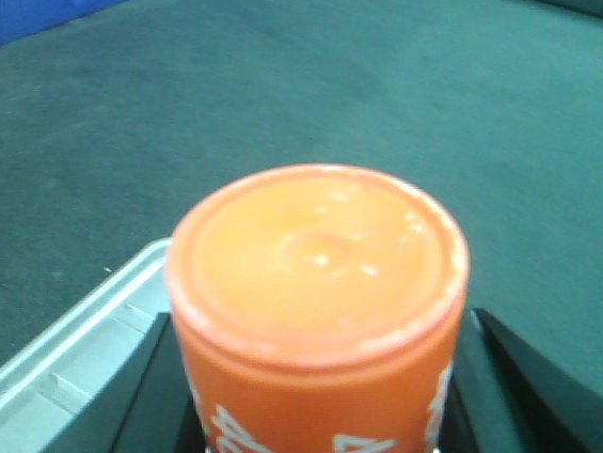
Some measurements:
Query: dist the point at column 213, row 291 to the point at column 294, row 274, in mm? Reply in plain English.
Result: Taking depth into account, the point at column 213, row 291 and the point at column 294, row 274 are 11 millimeters apart.
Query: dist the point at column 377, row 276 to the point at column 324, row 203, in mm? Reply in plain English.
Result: Taking depth into account, the point at column 377, row 276 and the point at column 324, row 203 are 17 millimeters apart.
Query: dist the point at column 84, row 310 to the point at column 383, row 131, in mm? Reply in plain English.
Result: Taking depth into account, the point at column 84, row 310 and the point at column 383, row 131 are 244 millimeters apart.
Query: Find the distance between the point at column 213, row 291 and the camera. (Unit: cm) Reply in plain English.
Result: Along the camera's viewing axis, the point at column 213, row 291 is 7 centimeters out.
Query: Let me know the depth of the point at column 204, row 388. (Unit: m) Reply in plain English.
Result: The distance between the lens and the point at column 204, row 388 is 0.07 meters.
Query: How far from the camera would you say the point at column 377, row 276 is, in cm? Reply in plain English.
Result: Seen from the camera, the point at column 377, row 276 lies at a depth of 7 centimeters.
